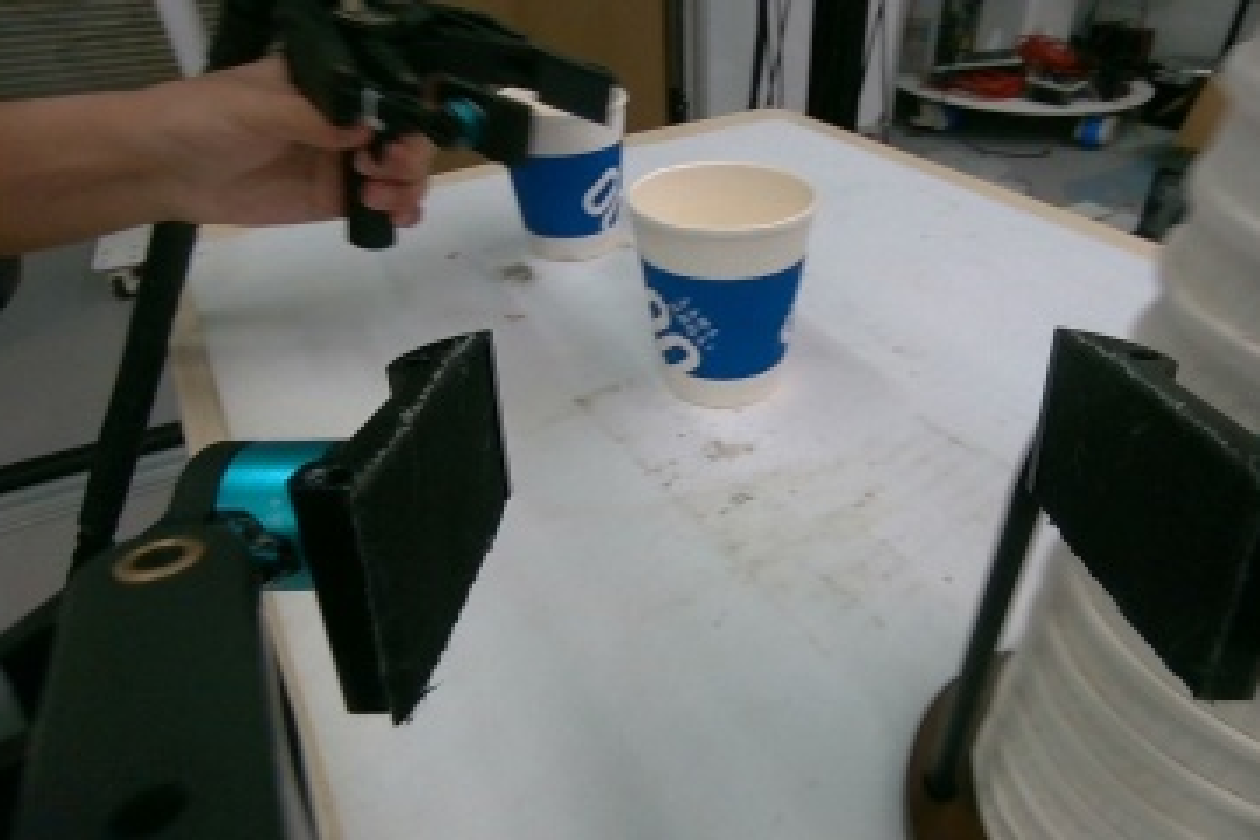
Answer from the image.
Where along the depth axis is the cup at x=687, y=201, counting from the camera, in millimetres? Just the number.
341
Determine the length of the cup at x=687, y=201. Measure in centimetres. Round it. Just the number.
11
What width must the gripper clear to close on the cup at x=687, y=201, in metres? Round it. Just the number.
0.06
